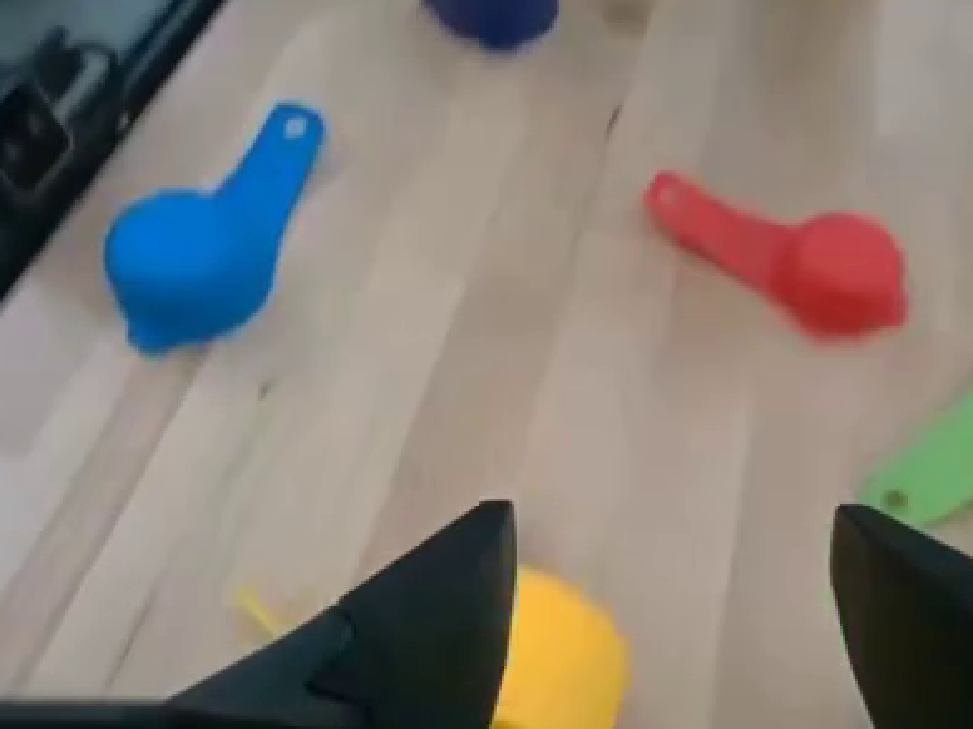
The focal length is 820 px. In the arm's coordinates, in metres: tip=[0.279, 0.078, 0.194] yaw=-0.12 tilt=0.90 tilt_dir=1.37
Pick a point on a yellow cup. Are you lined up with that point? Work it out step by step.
Yellow cup: at (562, 685)
Spot straight below the gripper: (589, 716)
Offset right in the picture: about -0.008 m
Offset up in the picture: about 0.007 m
Picture right, in the arm's axes = (cos(yaw), sin(yaw)) = (cos(-0.12), sin(-0.12)) = (0.993, -0.120)
Picture up, in the arm's axes = (-sin(yaw), cos(yaw)) = (0.120, 0.993)
Move = offset right * picture right + offset up * picture up = -0.008 * (0.993, -0.120) + 0.007 * (0.120, 0.993) = (-0.007, 0.008) m
New position = tip + move = (0.279, 0.078) + (-0.007, 0.008) = (0.272, 0.086) m
Distance to move = sqrt((-0.007)^2 + 0.008^2) = 0.011 m
Lined up (within 0.02 m)? 0.011 < 0.02, so yes
